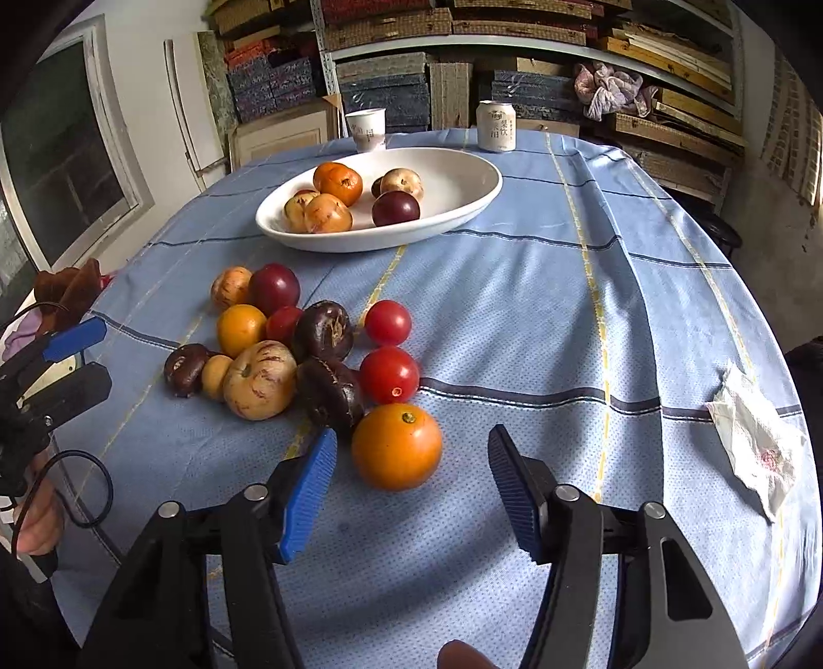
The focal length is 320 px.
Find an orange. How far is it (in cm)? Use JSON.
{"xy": [396, 445], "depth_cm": 11.3}
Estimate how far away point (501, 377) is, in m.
0.166
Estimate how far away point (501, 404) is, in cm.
15.5
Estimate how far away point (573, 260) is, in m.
0.229
